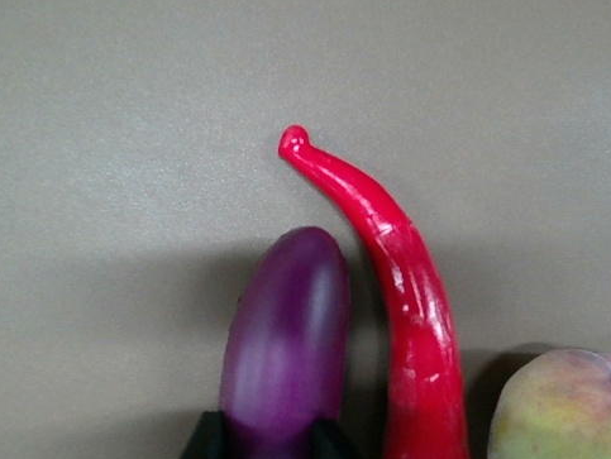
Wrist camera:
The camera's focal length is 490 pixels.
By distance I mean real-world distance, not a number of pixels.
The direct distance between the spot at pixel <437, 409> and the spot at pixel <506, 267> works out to 6.2 cm.
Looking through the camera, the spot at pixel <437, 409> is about 15.9 cm away.
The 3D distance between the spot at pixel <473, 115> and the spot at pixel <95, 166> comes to 13.9 cm.
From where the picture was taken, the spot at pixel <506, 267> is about 18.7 cm away.
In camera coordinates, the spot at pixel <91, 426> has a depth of 17.2 cm.
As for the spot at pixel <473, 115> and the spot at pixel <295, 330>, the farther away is the spot at pixel <473, 115>.
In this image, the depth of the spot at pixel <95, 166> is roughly 17.3 cm.
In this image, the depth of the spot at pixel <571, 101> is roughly 18.9 cm.
